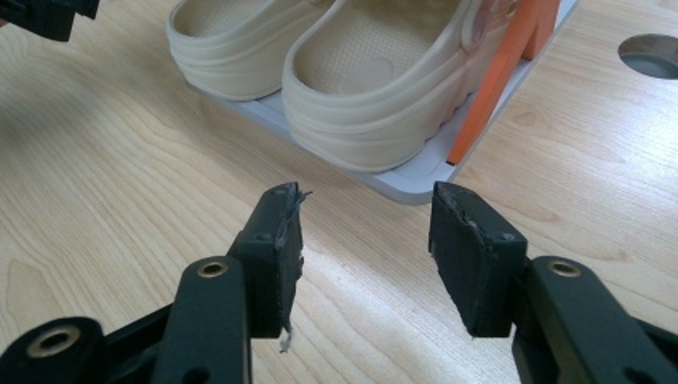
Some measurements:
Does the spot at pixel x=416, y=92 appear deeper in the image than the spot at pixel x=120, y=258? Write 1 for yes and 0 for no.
0
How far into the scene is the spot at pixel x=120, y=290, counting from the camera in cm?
Around 19.5 centimetres
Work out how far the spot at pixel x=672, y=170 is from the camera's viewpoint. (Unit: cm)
Around 19.3 centimetres
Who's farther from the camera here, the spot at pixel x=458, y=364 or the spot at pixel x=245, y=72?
The spot at pixel x=245, y=72
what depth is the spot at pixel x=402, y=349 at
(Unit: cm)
Around 16.1 centimetres
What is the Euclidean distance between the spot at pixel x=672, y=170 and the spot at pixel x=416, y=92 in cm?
Around 15.4 centimetres
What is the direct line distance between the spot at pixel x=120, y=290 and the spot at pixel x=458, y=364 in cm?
Around 18.2 centimetres
